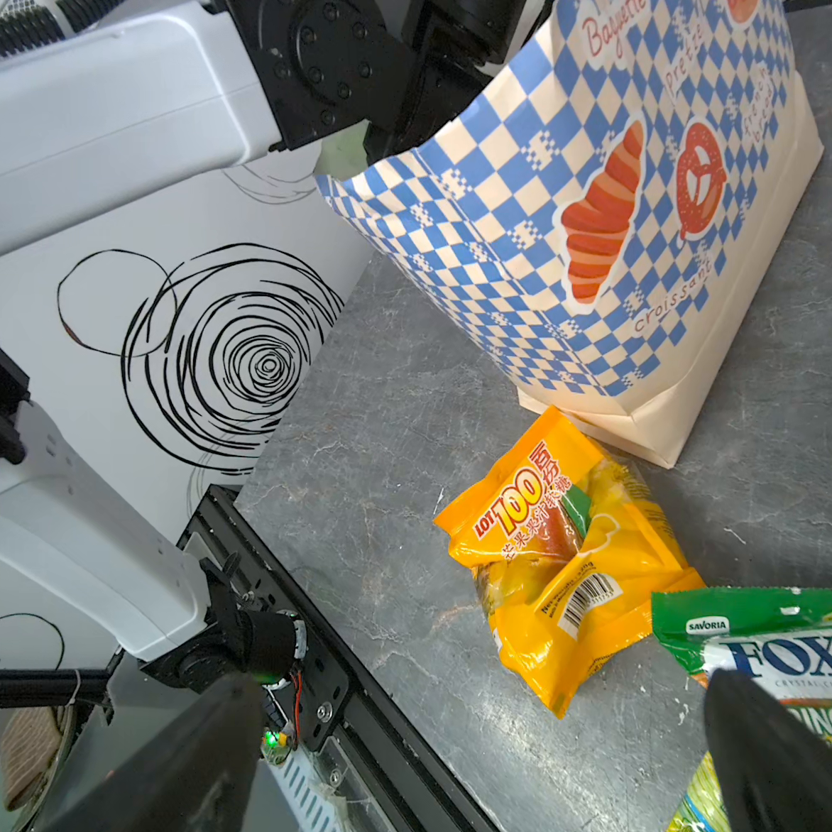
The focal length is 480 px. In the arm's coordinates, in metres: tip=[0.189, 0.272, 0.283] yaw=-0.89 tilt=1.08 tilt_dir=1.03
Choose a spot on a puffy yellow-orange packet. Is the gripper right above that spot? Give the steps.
Puffy yellow-orange packet: at (560, 534)
Where the gripper would land: (712, 699)
Gap right in the picture ≈ -0.064 m
Gap up in the picture ≈ 0.092 m
Picture right, in the arm's axes = (cos(yaw), sin(yaw)) = (cos(-0.89), sin(-0.89)) = (0.629, -0.777)
Picture up, in the arm's axes = (-sin(yaw), cos(yaw)) = (0.777, 0.629)
Move = gap right × picture right + gap up × picture up = -0.064 × (0.629, -0.777) + 0.092 × (0.777, 0.629) = (0.031, 0.108) m
Target = tip + move = (0.189, 0.272) + (0.031, 0.108) = (0.220, 0.380) m
Distance to move = √(0.031² + 0.108²) = 0.112 m
Lined up (within 0.02 m)? 0.112 ≥ 0.02, so no
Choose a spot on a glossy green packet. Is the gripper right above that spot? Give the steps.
Glossy green packet: at (825, 646)
Where the gripper would land: (712, 699)
Gap right in the picture ≈ 0.066 m
Gap up in the picture ≈ 0.021 m
Picture right, in the arm's axes = (cos(yaw), sin(yaw)) = (cos(-0.89), sin(-0.89)) = (0.629, -0.777)
Picture up, in the arm's axes = (-sin(yaw), cos(yaw)) = (0.777, 0.629)
Move = gap right × picture right + gap up × picture up = 0.066 × (0.629, -0.777) + 0.021 × (0.777, 0.629) = (0.058, -0.038) m
Target = tip + move = (0.189, 0.272) + (0.058, -0.038) = (0.247, 0.234) m
Distance to move = √(0.058² + (-0.038)²) = 0.069 m
Lined up (within 0.02 m)? 0.069 ≥ 0.02, so no
